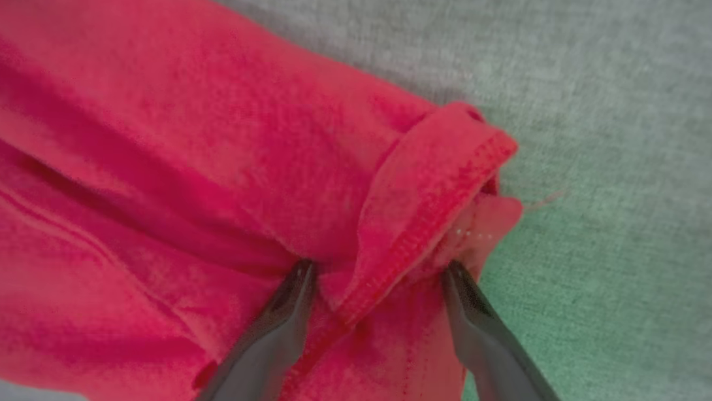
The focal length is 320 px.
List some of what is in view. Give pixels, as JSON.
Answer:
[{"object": "red hem", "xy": [418, 225]}]

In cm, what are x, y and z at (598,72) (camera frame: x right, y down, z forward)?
(5.3, -2.8, 6.8)

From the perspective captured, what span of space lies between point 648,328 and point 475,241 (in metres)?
0.054

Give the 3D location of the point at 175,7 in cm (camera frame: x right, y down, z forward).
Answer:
(-4.2, -4.5, 7.7)

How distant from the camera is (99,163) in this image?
3.52 inches

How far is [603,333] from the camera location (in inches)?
3.17

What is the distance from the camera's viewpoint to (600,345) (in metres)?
0.081

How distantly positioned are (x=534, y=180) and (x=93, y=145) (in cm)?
11.5

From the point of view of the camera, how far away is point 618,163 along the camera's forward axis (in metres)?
0.071

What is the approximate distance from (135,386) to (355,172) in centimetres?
11.1

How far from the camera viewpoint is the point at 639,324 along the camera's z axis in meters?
0.078

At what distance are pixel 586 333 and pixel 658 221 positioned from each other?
3.4 cm

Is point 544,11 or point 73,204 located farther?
point 73,204

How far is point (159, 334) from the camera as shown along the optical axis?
10.8 centimetres

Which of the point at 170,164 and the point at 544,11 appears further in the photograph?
the point at 170,164

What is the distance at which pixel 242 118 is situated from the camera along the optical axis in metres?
0.081

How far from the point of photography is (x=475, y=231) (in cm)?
7.7
